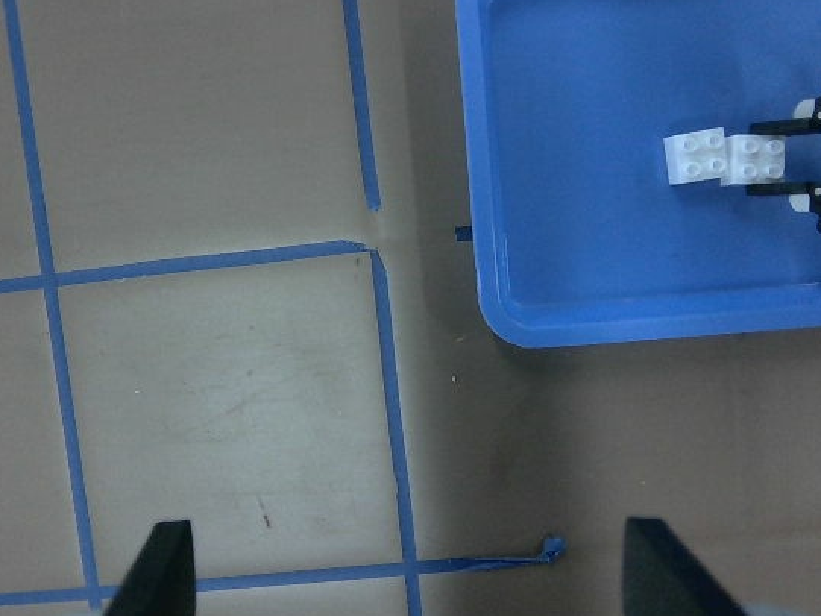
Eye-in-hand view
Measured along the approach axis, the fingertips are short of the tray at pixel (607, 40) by 13.4 in.
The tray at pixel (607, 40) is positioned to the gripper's right.
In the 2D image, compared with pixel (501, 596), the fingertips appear higher.
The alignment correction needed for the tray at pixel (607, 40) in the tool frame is 6.1 in right and 7.1 in up.
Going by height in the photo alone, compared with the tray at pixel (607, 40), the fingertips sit lower.
